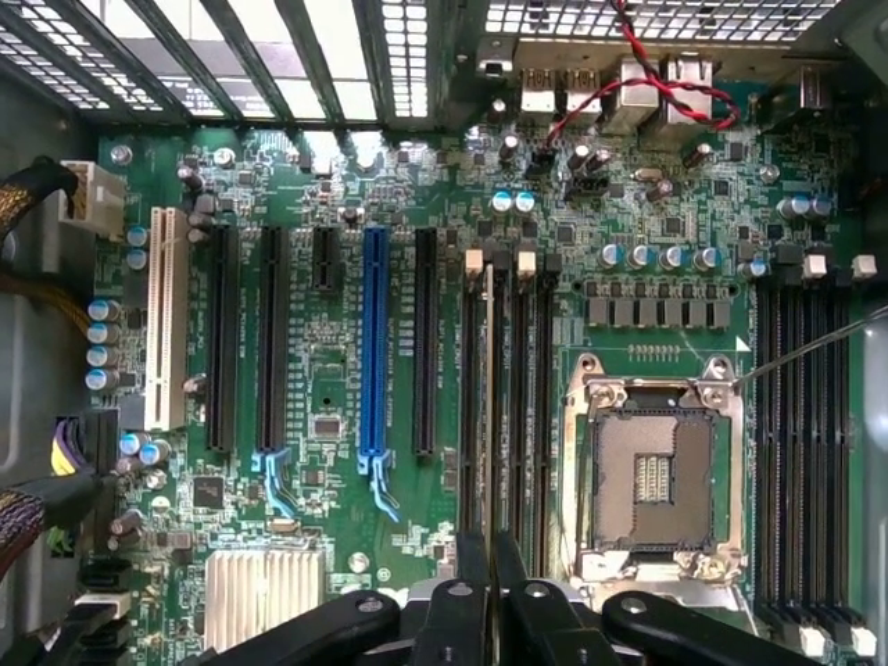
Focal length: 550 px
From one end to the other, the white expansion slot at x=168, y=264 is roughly 0.085m.
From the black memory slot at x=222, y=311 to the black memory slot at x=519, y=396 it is 0.124m.
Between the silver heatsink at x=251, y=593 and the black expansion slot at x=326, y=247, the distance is 0.140m.
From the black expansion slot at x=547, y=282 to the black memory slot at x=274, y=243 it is 0.109m.
